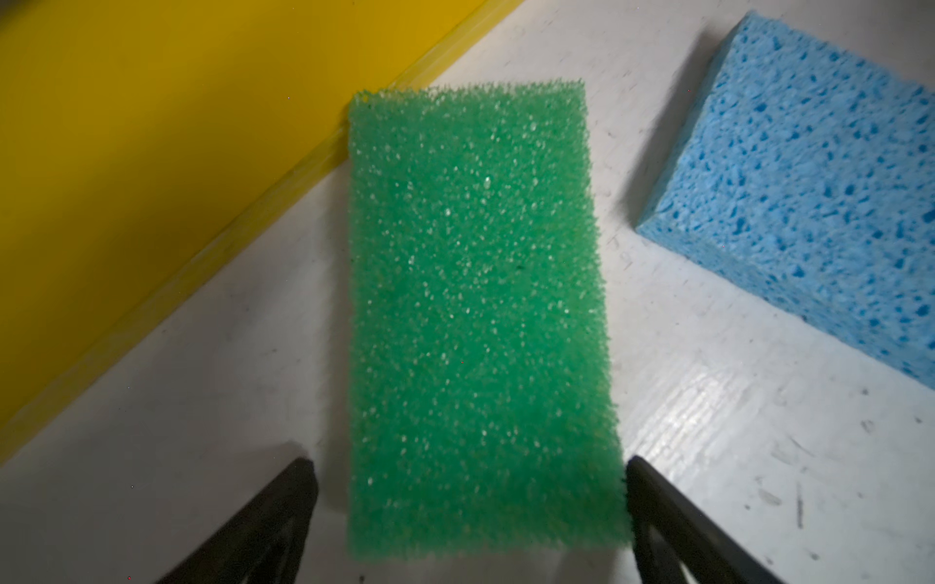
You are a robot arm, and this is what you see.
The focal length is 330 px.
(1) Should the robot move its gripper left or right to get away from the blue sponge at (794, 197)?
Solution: Left.
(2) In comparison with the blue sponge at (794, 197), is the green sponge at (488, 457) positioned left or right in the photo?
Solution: Left.
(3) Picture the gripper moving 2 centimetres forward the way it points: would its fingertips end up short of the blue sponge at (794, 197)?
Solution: Yep.
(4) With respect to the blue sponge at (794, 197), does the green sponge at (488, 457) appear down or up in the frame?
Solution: Down.
